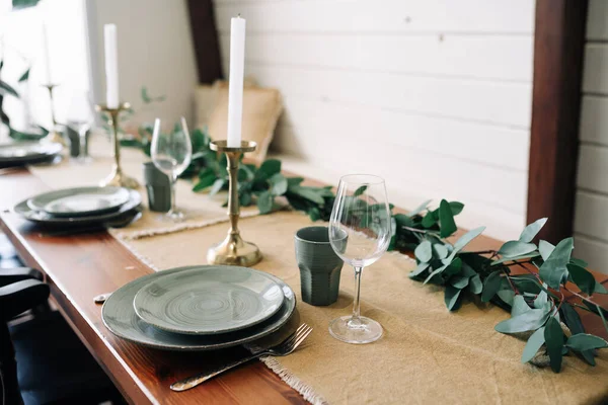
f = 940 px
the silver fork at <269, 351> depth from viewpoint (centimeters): 123
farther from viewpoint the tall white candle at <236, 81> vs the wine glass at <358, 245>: tall white candle
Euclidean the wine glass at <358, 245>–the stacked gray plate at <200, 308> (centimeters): 24
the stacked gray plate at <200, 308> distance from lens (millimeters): 1306
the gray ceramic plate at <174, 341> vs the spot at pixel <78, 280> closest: gray ceramic plate at <174, 341>
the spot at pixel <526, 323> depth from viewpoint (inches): 48
